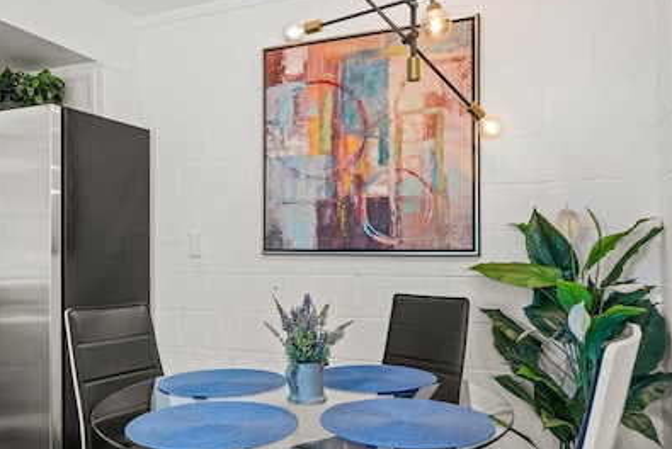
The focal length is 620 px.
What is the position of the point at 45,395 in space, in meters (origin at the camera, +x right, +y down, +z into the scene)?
(-1.43, 0.84, 2.89)

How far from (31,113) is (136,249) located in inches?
36.7

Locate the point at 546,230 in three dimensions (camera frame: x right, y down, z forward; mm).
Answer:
(881, 31, 2659)

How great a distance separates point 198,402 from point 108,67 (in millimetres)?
2564

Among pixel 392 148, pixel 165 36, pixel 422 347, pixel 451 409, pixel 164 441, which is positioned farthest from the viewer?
pixel 165 36

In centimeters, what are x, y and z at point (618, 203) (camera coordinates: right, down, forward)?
(125, -9, 284)

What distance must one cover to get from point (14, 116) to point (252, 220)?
133cm

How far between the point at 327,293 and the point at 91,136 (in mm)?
1501

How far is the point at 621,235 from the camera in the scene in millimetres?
2545

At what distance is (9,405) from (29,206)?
1.02 metres

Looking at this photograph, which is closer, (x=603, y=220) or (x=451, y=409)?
(x=451, y=409)

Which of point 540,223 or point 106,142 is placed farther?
point 106,142

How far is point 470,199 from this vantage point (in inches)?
120

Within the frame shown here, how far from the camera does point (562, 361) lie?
2.87 metres

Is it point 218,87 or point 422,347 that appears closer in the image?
point 422,347

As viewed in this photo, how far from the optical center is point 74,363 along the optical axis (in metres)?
2.08

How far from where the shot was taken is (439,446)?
140 cm

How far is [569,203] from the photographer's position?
2.92 metres

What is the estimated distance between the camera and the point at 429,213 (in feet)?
10.2

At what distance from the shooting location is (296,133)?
3400 millimetres

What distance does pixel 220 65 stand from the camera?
3.63 metres

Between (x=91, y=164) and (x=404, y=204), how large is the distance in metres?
1.65

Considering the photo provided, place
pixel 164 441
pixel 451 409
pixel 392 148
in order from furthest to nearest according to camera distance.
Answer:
pixel 392 148 > pixel 451 409 > pixel 164 441
